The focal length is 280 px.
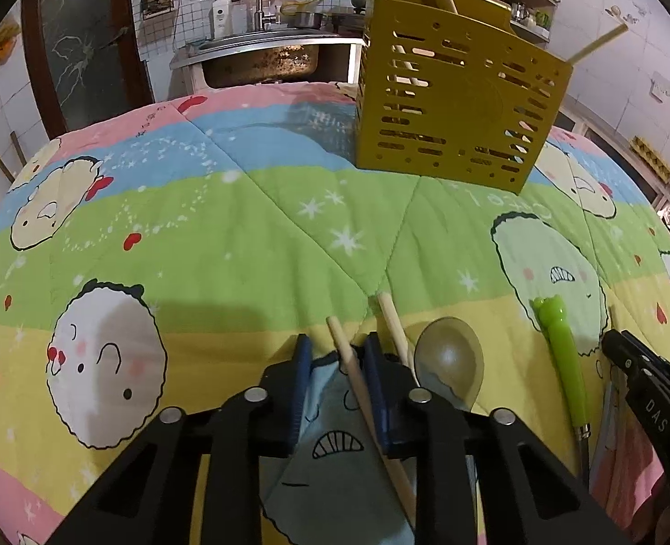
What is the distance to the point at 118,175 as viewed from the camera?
0.621ft

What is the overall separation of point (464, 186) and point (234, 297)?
0.182 metres

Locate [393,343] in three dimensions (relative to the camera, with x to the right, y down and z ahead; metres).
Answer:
(0.026, 0.032, 0.121)

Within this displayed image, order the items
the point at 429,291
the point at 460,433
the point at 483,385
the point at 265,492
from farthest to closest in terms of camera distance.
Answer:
the point at 429,291
the point at 483,385
the point at 265,492
the point at 460,433

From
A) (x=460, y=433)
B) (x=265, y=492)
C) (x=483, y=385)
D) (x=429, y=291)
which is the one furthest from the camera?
(x=429, y=291)

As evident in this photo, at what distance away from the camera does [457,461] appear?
5.0cm

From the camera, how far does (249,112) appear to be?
242 mm

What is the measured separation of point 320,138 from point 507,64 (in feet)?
0.527

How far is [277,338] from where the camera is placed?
0.122 metres

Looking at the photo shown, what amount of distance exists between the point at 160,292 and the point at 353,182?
0.462 ft

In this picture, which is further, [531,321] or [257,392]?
[531,321]

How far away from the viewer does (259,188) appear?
177 mm

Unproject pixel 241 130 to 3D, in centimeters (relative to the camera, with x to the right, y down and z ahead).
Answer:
(-8.4, -12.7, 22.1)

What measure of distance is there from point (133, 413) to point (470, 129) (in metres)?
0.266

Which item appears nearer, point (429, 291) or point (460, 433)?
point (460, 433)

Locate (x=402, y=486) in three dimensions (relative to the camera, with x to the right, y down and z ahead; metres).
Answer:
(0.026, 0.084, 0.085)

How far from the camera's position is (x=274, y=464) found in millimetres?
91

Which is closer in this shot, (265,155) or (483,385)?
(483,385)

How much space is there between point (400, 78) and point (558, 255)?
0.168 metres

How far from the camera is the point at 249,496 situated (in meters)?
0.043

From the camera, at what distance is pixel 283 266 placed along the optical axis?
0.144 meters

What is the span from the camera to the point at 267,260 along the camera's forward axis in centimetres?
14.5

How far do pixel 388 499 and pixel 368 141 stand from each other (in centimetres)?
21.1
